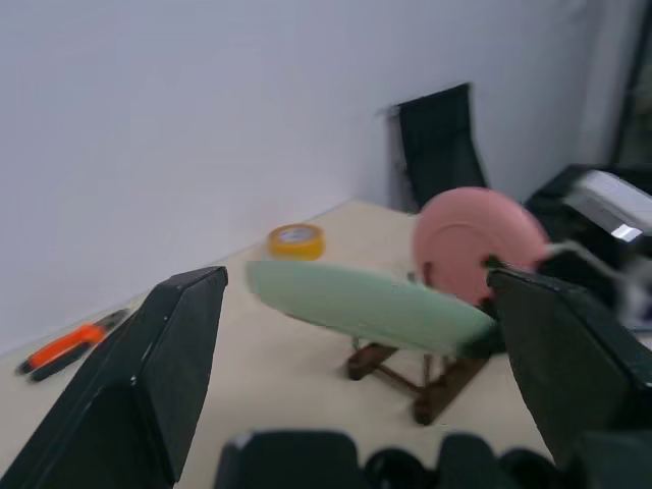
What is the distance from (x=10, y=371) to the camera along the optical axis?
19.82 inches

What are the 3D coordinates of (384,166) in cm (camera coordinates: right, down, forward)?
(14.3, -20.0, 100.4)

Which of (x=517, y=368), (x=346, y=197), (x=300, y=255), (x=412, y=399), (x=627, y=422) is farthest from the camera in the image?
(x=346, y=197)

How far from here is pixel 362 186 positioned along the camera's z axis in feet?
3.18

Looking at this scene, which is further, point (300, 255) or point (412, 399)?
point (300, 255)

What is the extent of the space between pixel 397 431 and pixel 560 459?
0.35 metres

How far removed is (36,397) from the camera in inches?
18.09

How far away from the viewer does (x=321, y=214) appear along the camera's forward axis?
897 mm

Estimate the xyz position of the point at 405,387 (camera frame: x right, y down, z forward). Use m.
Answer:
(0.086, 0.155, 0.439)

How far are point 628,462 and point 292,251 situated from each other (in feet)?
2.21

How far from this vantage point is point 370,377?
45.6cm

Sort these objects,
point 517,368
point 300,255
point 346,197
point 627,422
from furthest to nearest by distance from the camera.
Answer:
1. point 346,197
2. point 300,255
3. point 517,368
4. point 627,422

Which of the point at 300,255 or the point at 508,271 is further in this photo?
the point at 300,255

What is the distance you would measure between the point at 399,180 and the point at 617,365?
103.1cm

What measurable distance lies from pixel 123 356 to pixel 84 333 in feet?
1.89

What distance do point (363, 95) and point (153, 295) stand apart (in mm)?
885

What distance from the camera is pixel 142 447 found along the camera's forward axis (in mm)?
63

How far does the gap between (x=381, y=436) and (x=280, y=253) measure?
0.40m

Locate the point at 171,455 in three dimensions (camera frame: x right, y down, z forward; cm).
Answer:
(-2.6, 3.5, 6.7)

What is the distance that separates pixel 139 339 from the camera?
64 millimetres

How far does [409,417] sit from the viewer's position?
40.8 cm

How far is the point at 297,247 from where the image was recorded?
71.1 centimetres
